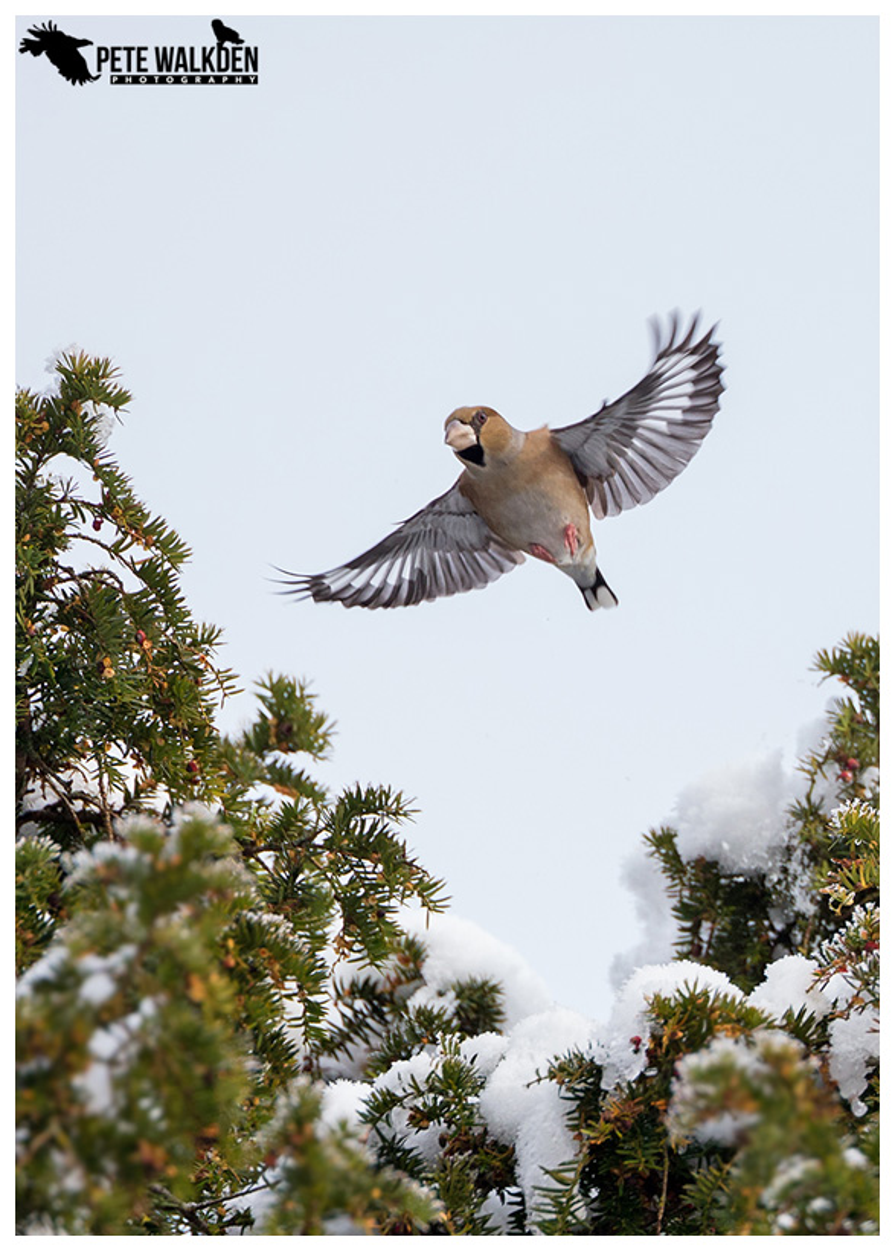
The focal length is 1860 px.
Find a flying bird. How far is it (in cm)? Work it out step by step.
Pixel: (538, 488)
Endpoints: (298, 595), (718, 382)
Span in the image = sqrt((718 - 298)^2 + (595 - 382)^2) = 471 px
Physical span: about 29.5 cm
Depth = focal length * physical span / span in the image = 1860 * 29.5 / 471 = 116.5 cm
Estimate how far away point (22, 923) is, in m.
0.920
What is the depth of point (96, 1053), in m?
0.718
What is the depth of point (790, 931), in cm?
121.4
